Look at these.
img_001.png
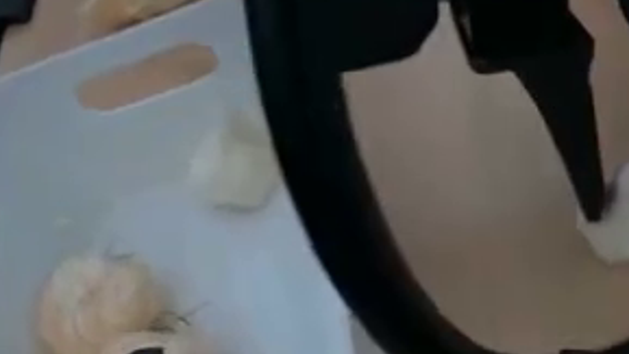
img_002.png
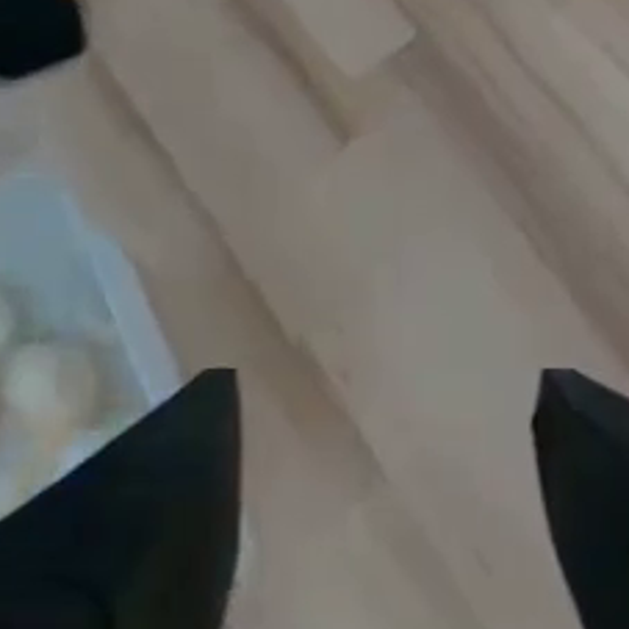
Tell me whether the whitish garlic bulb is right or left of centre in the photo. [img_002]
Left

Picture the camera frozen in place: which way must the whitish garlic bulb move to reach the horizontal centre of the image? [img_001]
Right

